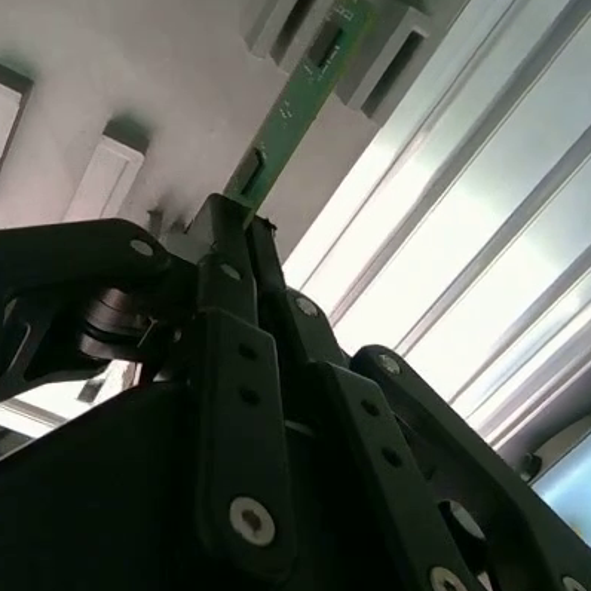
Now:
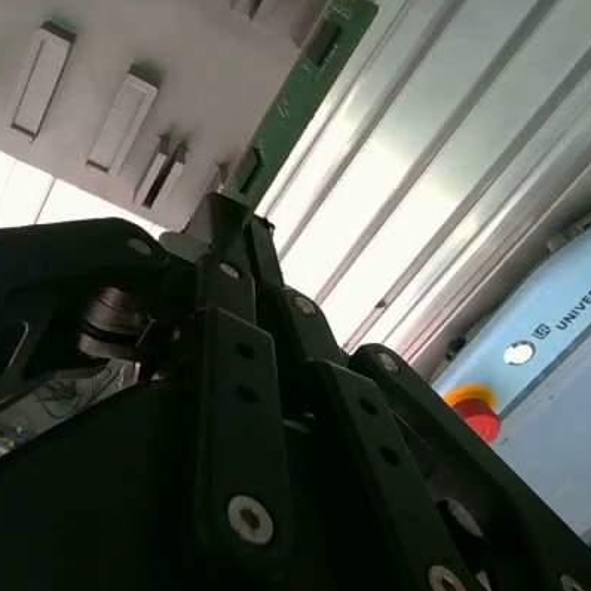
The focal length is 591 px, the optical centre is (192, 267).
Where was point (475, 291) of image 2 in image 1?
[553, 396]
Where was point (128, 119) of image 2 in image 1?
[105, 194]
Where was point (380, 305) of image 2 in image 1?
hidden
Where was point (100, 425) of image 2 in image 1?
on the gripper
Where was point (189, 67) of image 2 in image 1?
[188, 124]
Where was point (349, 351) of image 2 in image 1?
hidden
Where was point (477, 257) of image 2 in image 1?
[559, 357]
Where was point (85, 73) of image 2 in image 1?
[46, 131]
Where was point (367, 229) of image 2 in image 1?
[419, 323]
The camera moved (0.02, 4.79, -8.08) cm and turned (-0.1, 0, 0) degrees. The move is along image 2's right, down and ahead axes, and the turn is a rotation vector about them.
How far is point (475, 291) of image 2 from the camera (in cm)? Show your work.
In image 1: (553, 396)
Lens distortion: small
Without the rotation = (553, 396) rotated by (0.1, 0, 0) degrees = (553, 395)
Disparity in y = 395 - 291 = 104 px
Pixels from centre = 395 - 267 = 128 px
Depth = (focal length * move down - pixels from centre * move ahead) / disparity = (591 * 4.79 - 128 * (-8.08)) / 104 = (2830.89 - (-1034.24)) / 104 = 3865.13 / 104 = 37.2 cm
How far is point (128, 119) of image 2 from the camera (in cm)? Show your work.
In image 1: (105, 194)
Lens distortion: small
Without the rotation = (105, 194) rotated by (0.1, 0, 0) degrees = (105, 193)
Disparity in y = 193 - 119 = 74 px
Pixels from centre = 193 - 267 = -74 px
Depth = (focal length * move down - pixels from centre * move ahead) / disparity = (591 * 4.79 - (-74) * (-8.08)) / 74 = (2830.89 - 597.92) / 74 = 2232.97 / 74 = 30.2 cm
